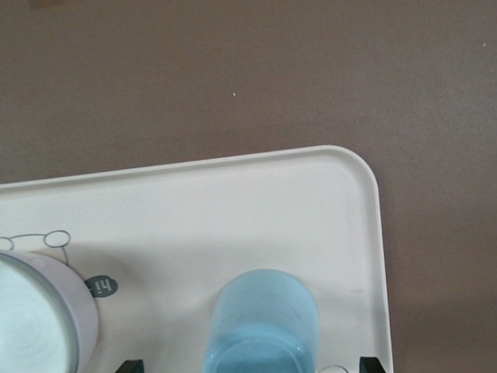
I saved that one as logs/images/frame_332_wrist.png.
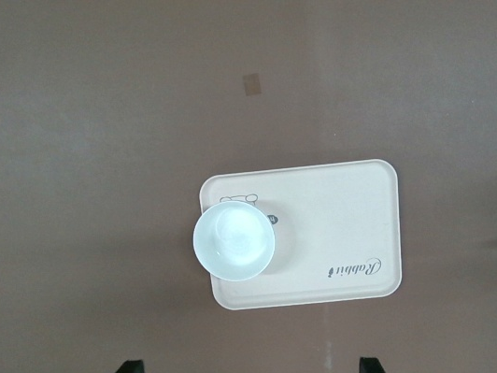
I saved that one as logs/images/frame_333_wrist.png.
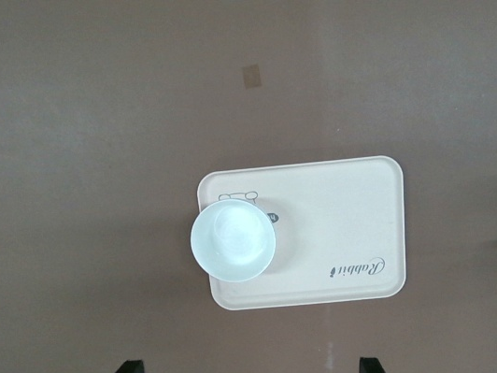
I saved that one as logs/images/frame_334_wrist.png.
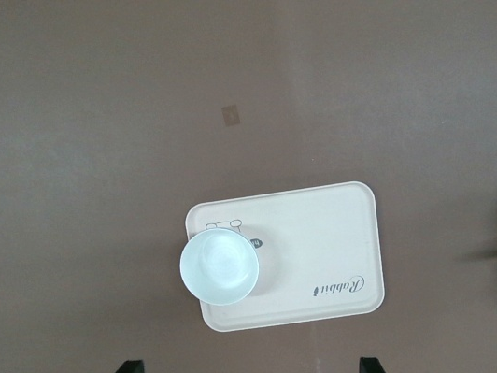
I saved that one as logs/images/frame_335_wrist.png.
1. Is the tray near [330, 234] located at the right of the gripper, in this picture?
Yes.
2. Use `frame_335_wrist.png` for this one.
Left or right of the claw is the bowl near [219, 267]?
To bring the tool in line with the bowl near [219, 267], nudge it left.
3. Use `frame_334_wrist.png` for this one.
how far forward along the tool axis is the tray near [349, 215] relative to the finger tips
The tray near [349, 215] lies ahead of the gripper tips, along the gripper axis, by 15.5 inches.
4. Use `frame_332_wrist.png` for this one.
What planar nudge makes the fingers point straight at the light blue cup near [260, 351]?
The end effector points straight at the light blue cup near [260, 351] after shifting 0.1 inches right and 0.3 inches up.
